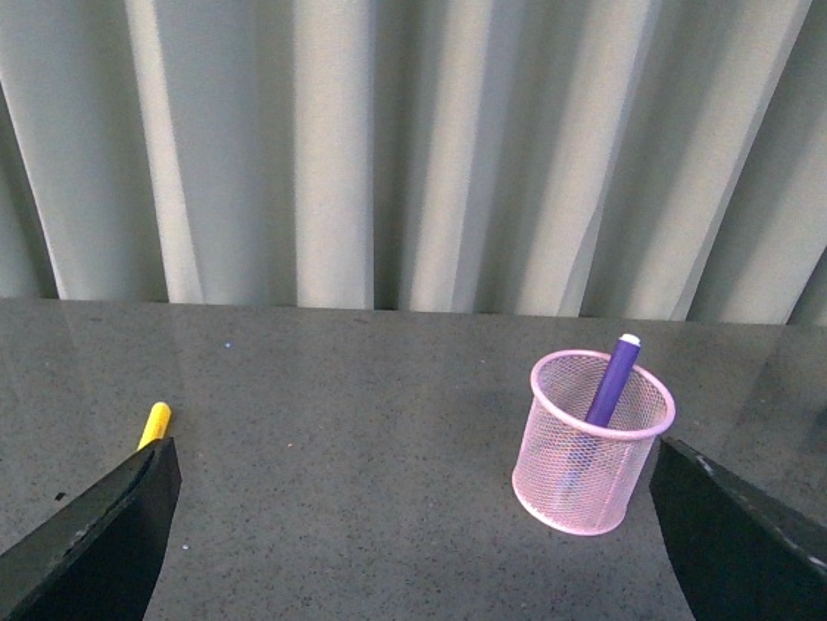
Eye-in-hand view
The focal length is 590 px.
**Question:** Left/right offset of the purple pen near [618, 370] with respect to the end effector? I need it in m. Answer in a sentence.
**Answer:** Lining my fingers up with the purple pen near [618, 370] takes a sideways move of 0.171 metres right.

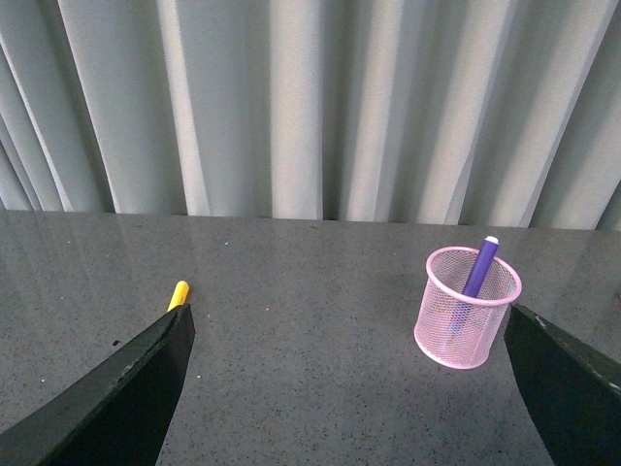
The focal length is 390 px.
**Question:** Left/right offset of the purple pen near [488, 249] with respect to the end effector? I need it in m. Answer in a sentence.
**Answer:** Lining my fingers up with the purple pen near [488, 249] takes a sideways move of 0.175 metres right.

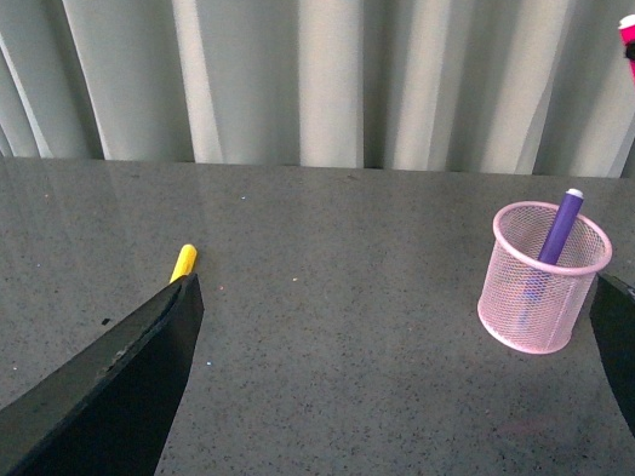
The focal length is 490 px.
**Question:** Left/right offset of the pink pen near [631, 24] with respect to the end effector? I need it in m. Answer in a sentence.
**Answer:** Lining my fingers up with the pink pen near [631, 24] takes a sideways move of 0.138 metres right.

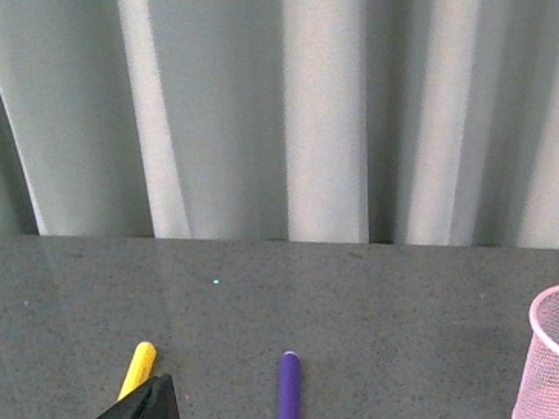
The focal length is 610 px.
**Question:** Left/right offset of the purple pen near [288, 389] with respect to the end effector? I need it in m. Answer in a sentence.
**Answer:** Lining my fingers up with the purple pen near [288, 389] takes a sideways move of 0.062 metres left.

